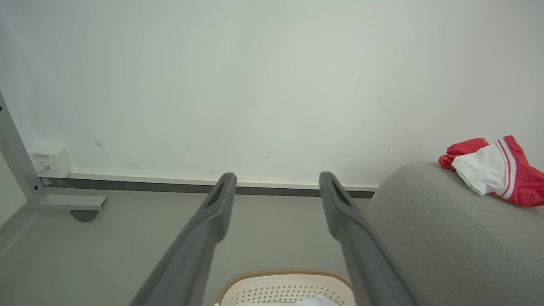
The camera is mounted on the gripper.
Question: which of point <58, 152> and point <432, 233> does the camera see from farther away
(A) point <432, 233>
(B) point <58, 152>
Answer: (B)

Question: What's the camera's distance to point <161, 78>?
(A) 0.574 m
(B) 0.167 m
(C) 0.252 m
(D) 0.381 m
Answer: (A)

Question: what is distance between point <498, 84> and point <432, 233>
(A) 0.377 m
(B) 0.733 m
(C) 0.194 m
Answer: (B)

